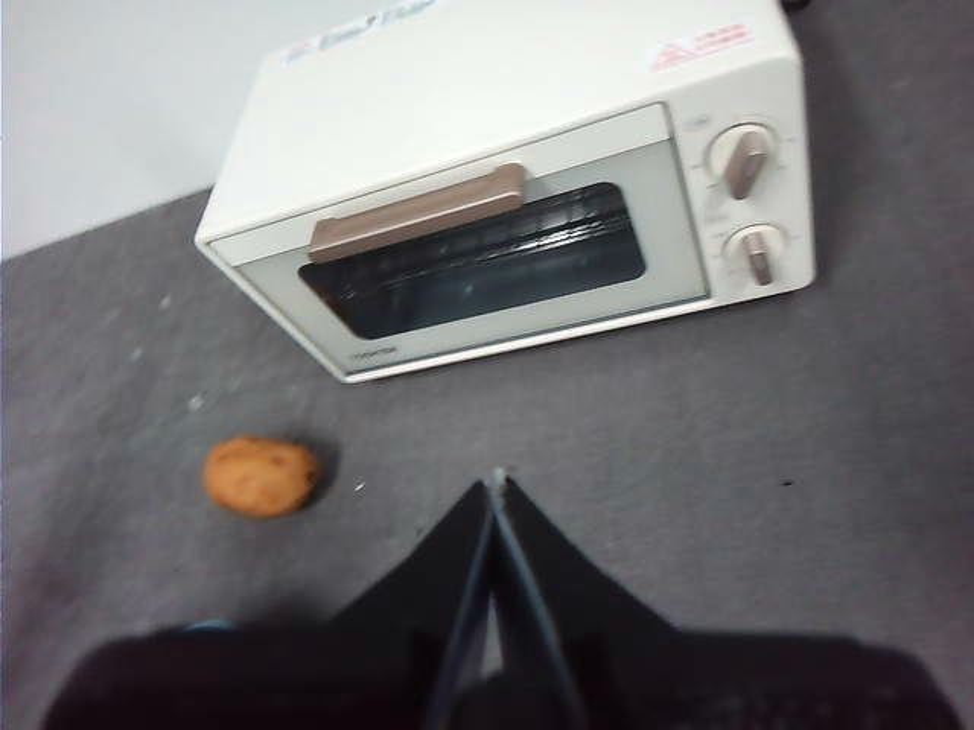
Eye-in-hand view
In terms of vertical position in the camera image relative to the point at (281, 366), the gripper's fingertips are further down.
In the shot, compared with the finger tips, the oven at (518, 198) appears higher.
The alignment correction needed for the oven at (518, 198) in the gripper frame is 1.1 cm right and 2.3 cm up.
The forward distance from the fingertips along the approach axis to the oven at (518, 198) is 25.3 cm.
